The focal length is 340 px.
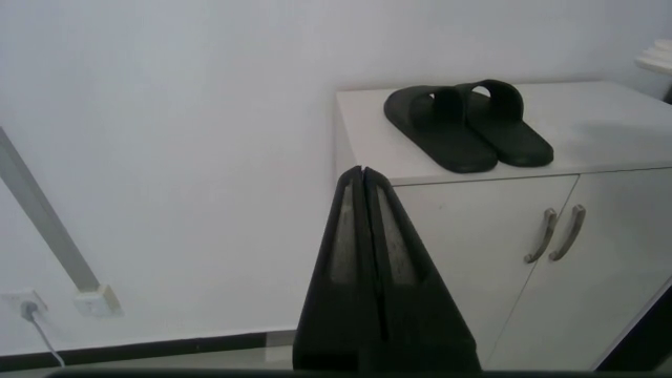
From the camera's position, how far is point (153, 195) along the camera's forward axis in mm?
572

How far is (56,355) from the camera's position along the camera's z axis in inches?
29.73

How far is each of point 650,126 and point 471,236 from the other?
281 millimetres

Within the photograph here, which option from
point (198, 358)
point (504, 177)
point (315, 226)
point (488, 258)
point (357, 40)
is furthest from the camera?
point (198, 358)

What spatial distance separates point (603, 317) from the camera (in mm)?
505

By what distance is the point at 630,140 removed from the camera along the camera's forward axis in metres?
0.383

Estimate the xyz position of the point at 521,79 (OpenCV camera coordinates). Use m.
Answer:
(0.295, -0.181, 0.544)

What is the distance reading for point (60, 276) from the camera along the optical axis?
646 millimetres

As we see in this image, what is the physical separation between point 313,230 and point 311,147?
17.4cm

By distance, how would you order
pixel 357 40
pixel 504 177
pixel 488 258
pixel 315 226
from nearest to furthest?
1. pixel 504 177
2. pixel 488 258
3. pixel 357 40
4. pixel 315 226

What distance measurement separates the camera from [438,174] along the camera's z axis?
311 mm

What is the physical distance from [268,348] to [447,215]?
2.209 ft

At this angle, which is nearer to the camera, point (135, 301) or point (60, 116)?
point (60, 116)

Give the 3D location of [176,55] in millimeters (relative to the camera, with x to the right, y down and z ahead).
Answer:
(-213, -185, 457)

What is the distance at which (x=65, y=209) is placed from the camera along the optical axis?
1.857 feet

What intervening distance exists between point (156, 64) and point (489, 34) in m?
0.472

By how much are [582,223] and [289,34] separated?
421mm

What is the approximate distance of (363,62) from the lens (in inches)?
19.52

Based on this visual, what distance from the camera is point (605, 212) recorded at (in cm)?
37.5

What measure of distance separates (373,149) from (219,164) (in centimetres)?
30.9

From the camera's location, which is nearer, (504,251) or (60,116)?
(504,251)

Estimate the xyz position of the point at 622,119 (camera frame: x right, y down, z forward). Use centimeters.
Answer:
(36.7, -9.5, 43.7)

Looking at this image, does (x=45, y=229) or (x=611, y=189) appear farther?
(x=45, y=229)
